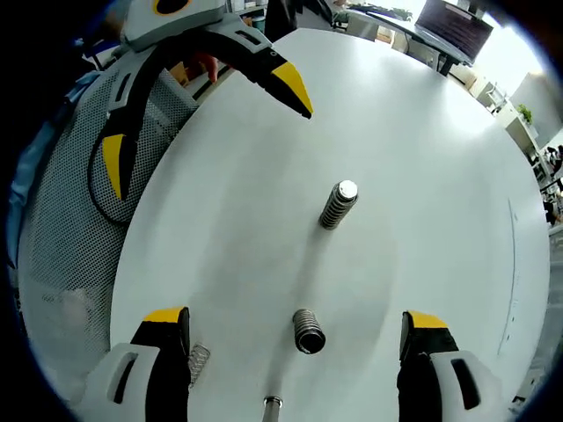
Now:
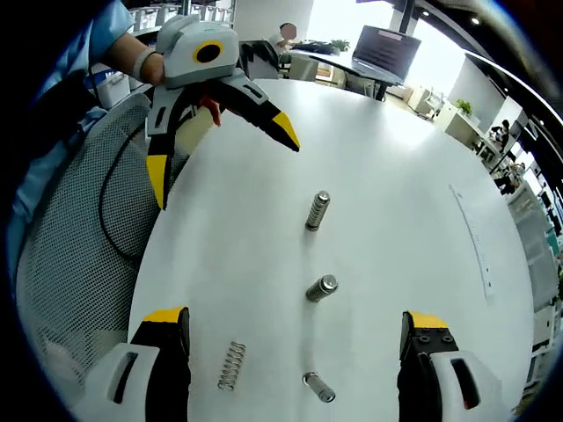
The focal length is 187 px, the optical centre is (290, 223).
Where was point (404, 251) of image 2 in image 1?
[440, 282]
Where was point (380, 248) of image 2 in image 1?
[413, 271]
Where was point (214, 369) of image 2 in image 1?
hidden
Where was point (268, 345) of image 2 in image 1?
[235, 358]
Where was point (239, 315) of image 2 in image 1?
[210, 318]
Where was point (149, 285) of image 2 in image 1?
[131, 259]
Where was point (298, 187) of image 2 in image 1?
[324, 159]
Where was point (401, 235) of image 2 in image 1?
[444, 257]
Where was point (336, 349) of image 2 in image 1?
[311, 383]
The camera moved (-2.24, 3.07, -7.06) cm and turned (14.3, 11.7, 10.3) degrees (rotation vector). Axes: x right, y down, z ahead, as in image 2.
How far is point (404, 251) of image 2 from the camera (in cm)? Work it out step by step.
In image 1: (440, 282)
Lens distortion: too large to triangulate
Depth ≈ 22.1 cm
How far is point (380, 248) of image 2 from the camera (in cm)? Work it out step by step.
In image 1: (413, 271)
Lens distortion: too large to triangulate
Depth ≈ 22.0 cm
